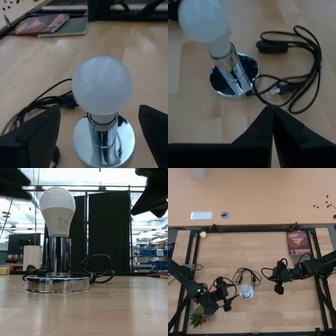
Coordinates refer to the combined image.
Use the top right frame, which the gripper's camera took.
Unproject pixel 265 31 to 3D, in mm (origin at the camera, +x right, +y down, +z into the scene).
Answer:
(31, -122, 353)

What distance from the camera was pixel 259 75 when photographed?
0.950 ft

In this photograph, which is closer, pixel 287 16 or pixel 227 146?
pixel 227 146

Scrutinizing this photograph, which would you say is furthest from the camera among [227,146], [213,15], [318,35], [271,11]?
[271,11]

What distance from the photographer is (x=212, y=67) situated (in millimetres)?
334

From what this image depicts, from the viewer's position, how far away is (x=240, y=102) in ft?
0.921

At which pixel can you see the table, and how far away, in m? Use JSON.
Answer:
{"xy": [242, 114], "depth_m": 0.269}

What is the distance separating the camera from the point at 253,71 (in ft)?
0.946

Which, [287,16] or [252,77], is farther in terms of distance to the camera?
[287,16]

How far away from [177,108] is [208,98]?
0.212 feet

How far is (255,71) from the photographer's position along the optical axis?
28.8 cm

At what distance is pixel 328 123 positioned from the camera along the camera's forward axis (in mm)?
235

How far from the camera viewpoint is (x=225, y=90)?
11.11 inches

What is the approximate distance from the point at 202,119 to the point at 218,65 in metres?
0.110

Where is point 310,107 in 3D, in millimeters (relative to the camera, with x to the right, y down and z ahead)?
(99, 40, 252)

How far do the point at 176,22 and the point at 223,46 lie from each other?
326mm

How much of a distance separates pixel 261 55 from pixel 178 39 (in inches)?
9.10

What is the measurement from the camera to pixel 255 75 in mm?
284
